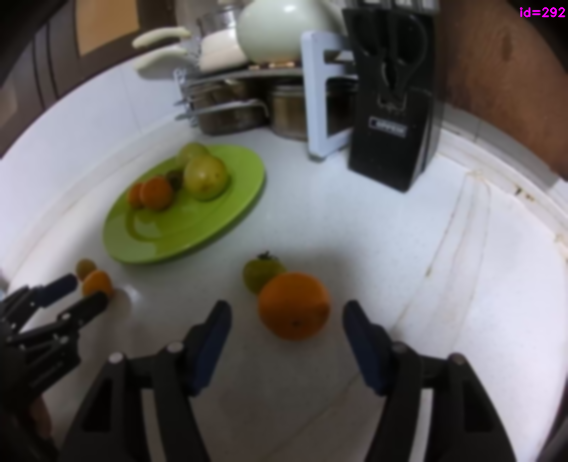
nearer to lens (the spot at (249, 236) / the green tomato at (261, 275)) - the green tomato at (261, 275)
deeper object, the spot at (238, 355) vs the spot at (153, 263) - the spot at (153, 263)
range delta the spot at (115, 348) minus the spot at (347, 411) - 1.2 inches
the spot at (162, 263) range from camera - 7.3 inches
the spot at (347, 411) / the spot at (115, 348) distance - 7.3 inches
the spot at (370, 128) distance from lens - 8.0 inches
